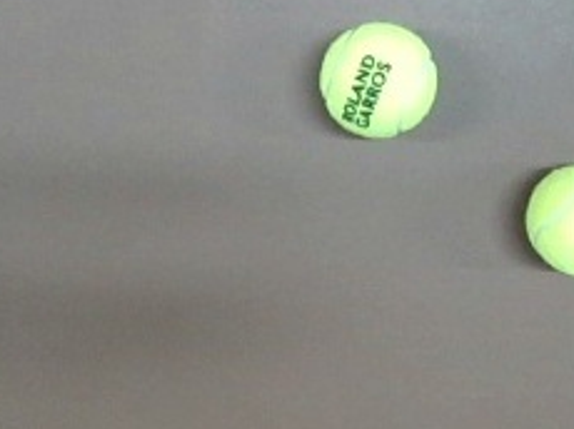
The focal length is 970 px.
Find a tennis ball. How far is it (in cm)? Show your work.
Location: (378, 73)
Opposite edges: (320, 81), (435, 81)
Size in the image = 435 - 320 = 115 px
Real size: about 6.6 cm
Depth = focal length * real size / size in the image = 970 * 6.6 / 115 = 55.7 cm
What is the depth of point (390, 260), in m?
0.62
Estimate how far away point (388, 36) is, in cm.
55.1
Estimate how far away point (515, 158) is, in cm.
61.1
